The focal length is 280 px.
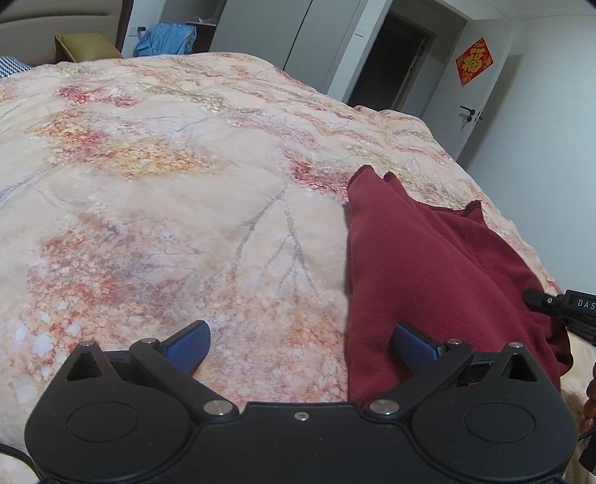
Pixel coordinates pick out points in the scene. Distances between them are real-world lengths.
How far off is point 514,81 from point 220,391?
2939mm

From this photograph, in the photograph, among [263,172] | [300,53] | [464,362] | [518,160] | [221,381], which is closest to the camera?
[464,362]

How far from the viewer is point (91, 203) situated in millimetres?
174

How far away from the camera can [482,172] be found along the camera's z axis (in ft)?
6.60

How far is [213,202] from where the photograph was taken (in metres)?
0.24

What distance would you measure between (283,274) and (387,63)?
4538 millimetres

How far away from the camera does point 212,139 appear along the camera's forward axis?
1.185 ft

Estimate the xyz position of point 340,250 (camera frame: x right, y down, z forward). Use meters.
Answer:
(0.037, 0.008, 0.250)

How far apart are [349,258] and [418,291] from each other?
93 millimetres

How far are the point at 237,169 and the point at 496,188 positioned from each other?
226.0cm

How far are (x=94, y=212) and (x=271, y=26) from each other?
9.500ft

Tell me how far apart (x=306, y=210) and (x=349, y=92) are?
2.81 meters

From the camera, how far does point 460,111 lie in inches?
76.27

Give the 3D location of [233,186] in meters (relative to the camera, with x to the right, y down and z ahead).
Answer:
(-0.065, -0.056, 0.278)

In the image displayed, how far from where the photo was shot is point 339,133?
0.64m

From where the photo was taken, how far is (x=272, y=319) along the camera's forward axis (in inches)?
6.57

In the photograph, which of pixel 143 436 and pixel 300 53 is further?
pixel 300 53

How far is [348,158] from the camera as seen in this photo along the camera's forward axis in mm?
477

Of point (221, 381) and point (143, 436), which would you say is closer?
point (143, 436)

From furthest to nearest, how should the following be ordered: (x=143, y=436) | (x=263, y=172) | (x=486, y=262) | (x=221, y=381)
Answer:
1. (x=263, y=172)
2. (x=486, y=262)
3. (x=221, y=381)
4. (x=143, y=436)

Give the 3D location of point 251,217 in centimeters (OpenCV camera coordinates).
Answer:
(-4.2, -2.2, 24.9)

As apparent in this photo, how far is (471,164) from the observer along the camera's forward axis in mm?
2187

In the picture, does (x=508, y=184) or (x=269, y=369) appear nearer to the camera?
(x=269, y=369)
